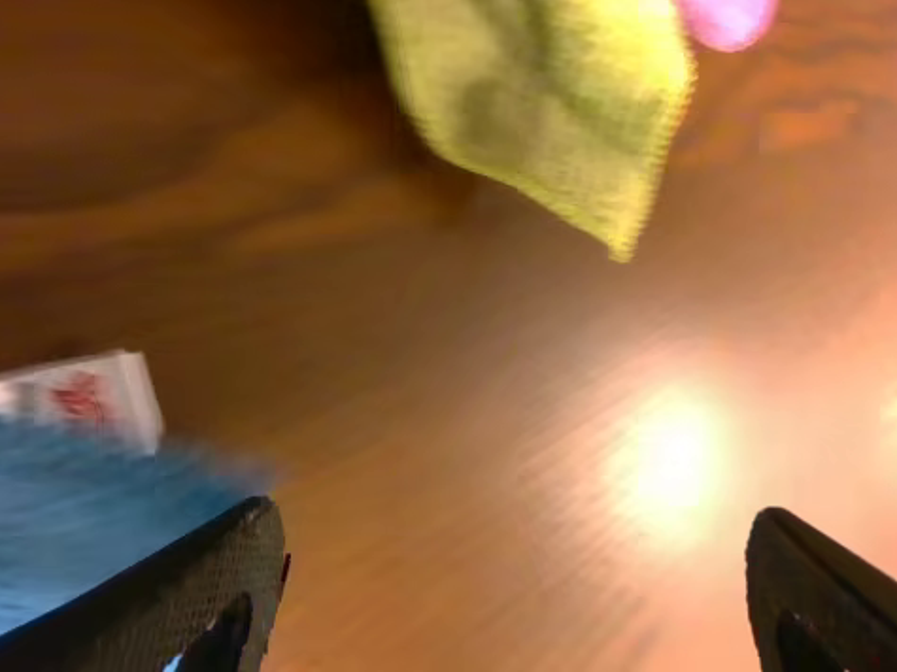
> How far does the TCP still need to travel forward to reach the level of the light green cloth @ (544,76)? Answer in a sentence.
The gripper's remaining advance to be level with the light green cloth @ (544,76) is 3.6 inches.
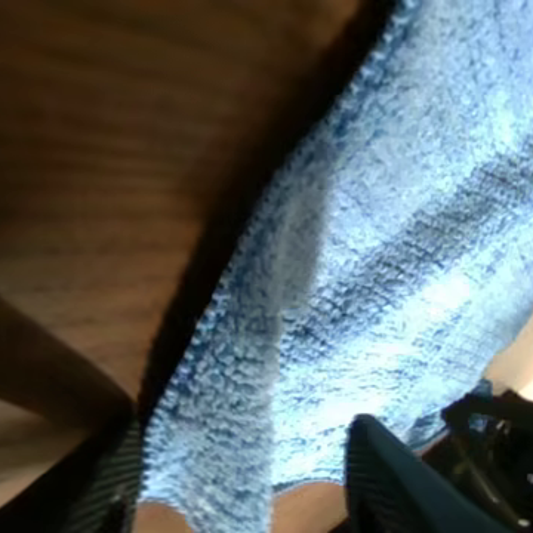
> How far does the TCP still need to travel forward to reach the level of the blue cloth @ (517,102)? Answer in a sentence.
The gripper's remaining advance to be level with the blue cloth @ (517,102) is 2.1 inches.
